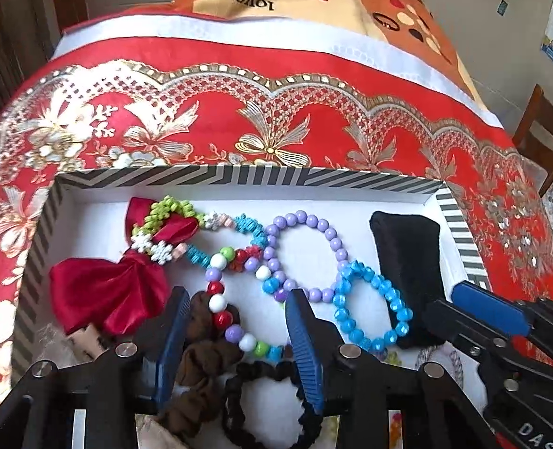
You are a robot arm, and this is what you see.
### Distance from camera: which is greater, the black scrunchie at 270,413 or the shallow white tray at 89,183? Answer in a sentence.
The shallow white tray is further away.

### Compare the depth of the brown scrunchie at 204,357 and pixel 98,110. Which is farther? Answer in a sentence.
Pixel 98,110 is the more distant one.

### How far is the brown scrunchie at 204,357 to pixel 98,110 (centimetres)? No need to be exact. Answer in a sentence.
I'd say 24 cm.

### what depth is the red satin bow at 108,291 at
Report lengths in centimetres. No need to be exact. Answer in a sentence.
That's 14 cm.

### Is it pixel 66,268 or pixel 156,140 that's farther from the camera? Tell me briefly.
Pixel 156,140.

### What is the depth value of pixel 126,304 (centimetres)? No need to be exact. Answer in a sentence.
I'd estimate 14 cm.

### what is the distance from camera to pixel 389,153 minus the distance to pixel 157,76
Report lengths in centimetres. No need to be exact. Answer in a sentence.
The gap is 5 cm.

